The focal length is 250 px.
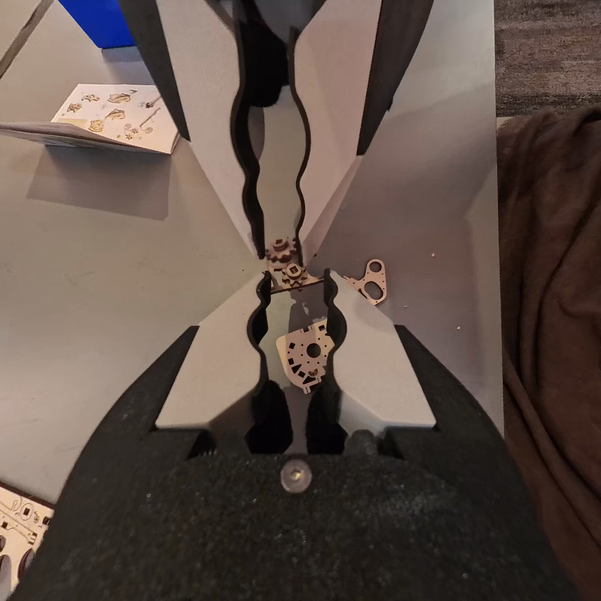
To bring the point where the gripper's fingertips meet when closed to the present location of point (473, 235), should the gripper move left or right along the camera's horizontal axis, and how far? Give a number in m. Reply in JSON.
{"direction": "right", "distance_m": 0.120}

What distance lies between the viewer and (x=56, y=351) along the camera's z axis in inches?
7.81

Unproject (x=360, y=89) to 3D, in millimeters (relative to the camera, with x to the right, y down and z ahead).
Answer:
(20, -69, 83)

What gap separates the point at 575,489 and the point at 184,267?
31.1 centimetres

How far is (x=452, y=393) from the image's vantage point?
0.071m

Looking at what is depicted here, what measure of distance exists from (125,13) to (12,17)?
22.81 inches

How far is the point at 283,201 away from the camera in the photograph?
0.207 meters

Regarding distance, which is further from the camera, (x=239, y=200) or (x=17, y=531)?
(x=17, y=531)

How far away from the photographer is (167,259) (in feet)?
0.683

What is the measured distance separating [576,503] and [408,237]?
0.200m

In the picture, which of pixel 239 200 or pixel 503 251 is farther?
pixel 503 251

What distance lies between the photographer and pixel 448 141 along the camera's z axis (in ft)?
0.653

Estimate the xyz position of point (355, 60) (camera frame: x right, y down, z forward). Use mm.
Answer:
(17, -75, 78)

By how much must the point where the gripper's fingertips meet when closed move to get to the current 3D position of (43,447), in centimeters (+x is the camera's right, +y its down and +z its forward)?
(-18.1, 11.8, 2.4)

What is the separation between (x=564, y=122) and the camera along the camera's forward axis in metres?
0.226

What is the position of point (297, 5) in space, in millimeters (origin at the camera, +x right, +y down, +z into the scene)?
(-1, -102, 87)

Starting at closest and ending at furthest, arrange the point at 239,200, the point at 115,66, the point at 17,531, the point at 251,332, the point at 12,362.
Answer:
the point at 251,332 < the point at 239,200 < the point at 17,531 < the point at 12,362 < the point at 115,66

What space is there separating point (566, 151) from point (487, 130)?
0.276ft

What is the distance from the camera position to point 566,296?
0.184 m

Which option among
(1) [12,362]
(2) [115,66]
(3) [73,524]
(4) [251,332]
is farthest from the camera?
(2) [115,66]

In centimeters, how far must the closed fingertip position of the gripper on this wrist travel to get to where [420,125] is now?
17.2

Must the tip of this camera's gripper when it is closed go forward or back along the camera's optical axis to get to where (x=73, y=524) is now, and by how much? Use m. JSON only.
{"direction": "back", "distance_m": 0.106}

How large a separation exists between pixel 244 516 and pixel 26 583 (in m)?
0.035

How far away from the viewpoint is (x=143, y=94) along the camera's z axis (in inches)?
10.74

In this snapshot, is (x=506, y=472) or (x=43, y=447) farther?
(x=43, y=447)

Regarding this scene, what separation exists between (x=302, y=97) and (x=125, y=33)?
1.229 feet

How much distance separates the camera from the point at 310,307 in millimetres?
177
